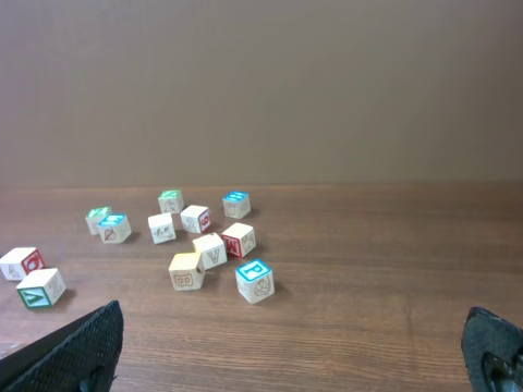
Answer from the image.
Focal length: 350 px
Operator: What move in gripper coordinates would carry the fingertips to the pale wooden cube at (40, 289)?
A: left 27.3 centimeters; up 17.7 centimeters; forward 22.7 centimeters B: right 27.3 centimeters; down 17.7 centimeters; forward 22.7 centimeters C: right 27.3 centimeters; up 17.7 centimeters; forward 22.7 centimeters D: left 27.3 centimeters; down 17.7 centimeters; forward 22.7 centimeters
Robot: D
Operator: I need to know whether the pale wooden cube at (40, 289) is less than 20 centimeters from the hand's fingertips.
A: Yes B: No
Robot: B
